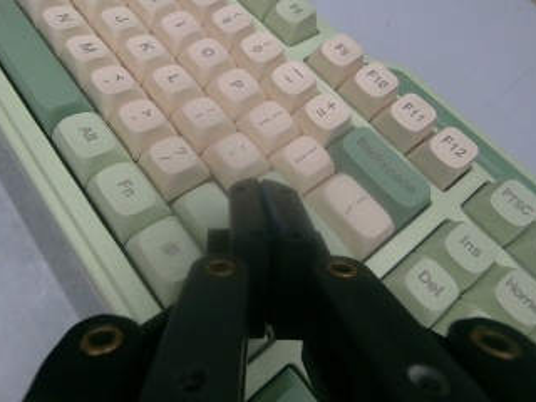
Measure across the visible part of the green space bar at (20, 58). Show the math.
Real size ≈ 1.7 cm
Endpoints: (5, 69), (44, 43)
Size in the image = √((44 - 5)² + (69 - 43)²) = 47 px
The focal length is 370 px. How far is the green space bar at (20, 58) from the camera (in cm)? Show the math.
Depth = focal length · real size / size in the image = 370 · 1.7 / 47 = 13.4 cm
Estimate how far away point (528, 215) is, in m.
0.119
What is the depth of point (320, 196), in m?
0.118
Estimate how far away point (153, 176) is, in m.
0.115
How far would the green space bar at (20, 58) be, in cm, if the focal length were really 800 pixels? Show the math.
Depth = focal length · real size / size in the image = 800 · 1.7 / 47 = 28.9 cm
